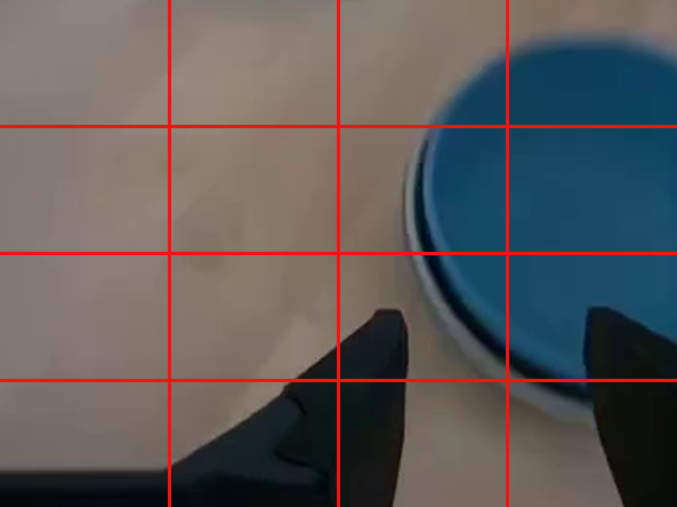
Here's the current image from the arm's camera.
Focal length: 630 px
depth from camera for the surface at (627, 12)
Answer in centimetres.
35.7 cm.
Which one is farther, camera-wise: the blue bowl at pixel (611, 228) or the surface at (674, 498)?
The blue bowl at pixel (611, 228).
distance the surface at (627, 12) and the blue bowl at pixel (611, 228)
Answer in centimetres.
16.2 cm.
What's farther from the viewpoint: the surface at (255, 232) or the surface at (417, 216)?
The surface at (255, 232).
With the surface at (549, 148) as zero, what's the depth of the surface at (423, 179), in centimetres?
-3.9 cm.
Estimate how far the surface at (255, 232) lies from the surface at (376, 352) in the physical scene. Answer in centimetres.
24.1 cm.
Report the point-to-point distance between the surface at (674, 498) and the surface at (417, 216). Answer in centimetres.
18.5 cm.
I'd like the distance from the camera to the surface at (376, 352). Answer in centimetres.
8.5 cm.
